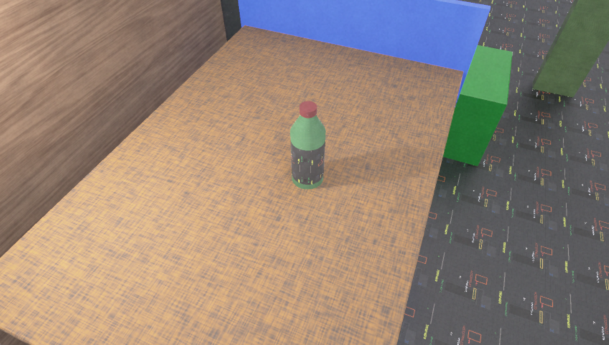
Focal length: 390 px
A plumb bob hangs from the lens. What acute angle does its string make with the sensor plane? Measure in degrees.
48°.
